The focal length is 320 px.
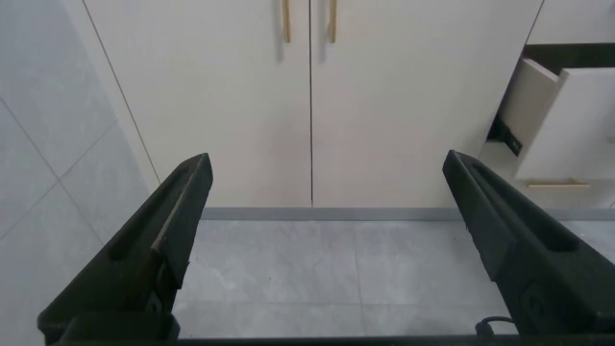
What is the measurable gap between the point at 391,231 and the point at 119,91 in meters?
0.836

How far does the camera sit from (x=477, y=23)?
1.954 feet

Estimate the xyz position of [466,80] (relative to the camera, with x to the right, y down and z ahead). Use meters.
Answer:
(0.345, -0.204, 0.669)

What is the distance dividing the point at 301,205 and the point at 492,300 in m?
0.574

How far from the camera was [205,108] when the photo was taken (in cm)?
72.5

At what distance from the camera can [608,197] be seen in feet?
2.914

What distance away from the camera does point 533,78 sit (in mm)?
610

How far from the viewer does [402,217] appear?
3.359ft

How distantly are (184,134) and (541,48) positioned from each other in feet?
2.631

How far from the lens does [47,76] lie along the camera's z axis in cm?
55.4

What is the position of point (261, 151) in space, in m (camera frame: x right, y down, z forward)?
(-0.110, -0.062, 0.804)

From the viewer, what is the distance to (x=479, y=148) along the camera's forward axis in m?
0.782

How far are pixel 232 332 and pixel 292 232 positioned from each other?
34.4 centimetres

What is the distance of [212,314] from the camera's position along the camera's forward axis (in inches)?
31.76

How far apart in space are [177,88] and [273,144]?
0.825 ft

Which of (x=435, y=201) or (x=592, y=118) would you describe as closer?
(x=592, y=118)

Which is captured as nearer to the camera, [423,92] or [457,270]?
[423,92]

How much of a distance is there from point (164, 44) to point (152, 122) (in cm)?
19.8

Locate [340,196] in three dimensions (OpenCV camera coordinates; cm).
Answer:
(10.1, 5.9, 90.5)

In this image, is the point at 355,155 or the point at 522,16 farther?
the point at 355,155

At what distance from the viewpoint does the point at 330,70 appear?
0.664m
